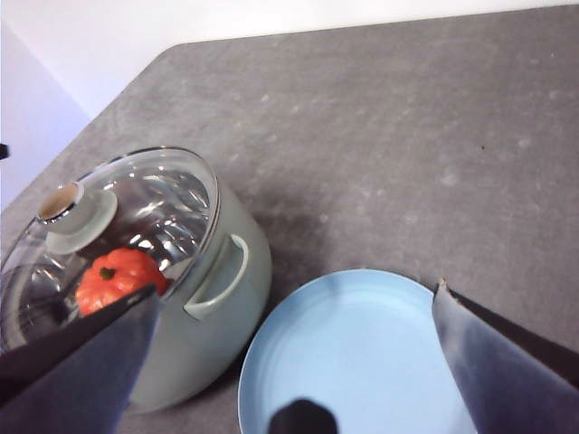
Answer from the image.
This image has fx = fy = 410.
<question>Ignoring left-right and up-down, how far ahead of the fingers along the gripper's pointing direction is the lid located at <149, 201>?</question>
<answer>I'd say 0.315 m.</answer>
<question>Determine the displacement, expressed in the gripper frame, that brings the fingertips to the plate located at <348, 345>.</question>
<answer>0.048 m to the right, 0.173 m down and 0.189 m forward, relative to the hand.</answer>
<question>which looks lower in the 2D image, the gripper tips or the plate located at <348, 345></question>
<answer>The plate located at <348, 345> is lower in the 2D image.</answer>
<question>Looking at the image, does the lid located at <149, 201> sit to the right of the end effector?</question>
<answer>No.</answer>
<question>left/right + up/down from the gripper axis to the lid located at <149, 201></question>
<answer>The alignment correction needed for the lid located at <149, 201> in the tool frame is 0.163 m to the left and 0.077 m down.</answer>
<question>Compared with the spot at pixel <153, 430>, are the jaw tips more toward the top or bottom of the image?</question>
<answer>The jaw tips are nearer the top of the image than the spot at pixel <153, 430>.</answer>
